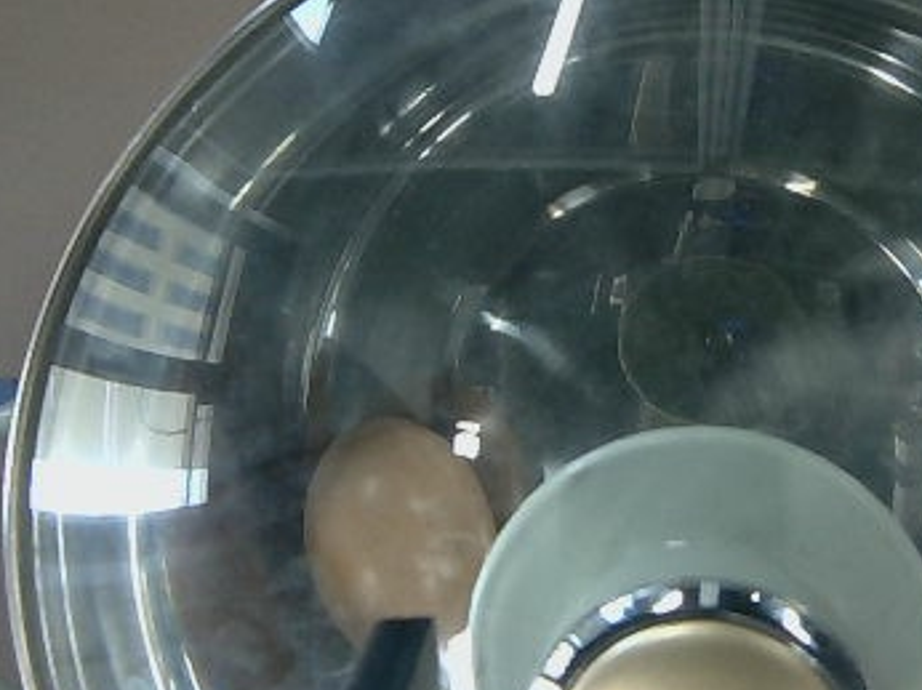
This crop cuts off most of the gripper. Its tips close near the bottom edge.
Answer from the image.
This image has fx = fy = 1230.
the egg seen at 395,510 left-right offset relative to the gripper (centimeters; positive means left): 6
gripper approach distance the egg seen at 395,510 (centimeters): 10
